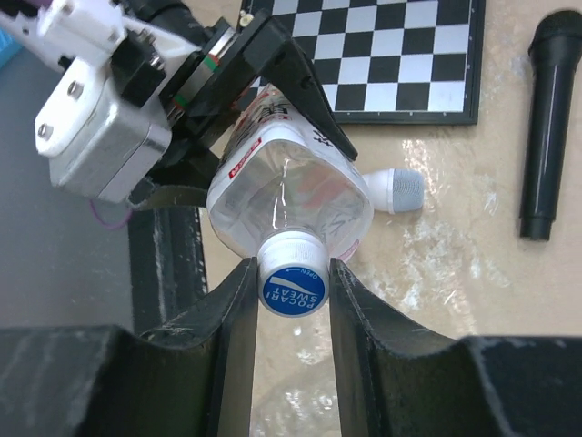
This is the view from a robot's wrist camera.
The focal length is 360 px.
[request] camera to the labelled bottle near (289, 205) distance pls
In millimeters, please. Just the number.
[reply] 169
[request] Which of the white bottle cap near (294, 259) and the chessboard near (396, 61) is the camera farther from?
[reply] chessboard
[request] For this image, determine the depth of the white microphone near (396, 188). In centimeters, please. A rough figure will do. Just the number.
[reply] 36
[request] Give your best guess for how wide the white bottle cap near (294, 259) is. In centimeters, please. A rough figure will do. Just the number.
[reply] 3
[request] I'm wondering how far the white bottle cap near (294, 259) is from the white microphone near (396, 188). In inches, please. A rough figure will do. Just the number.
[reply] 10
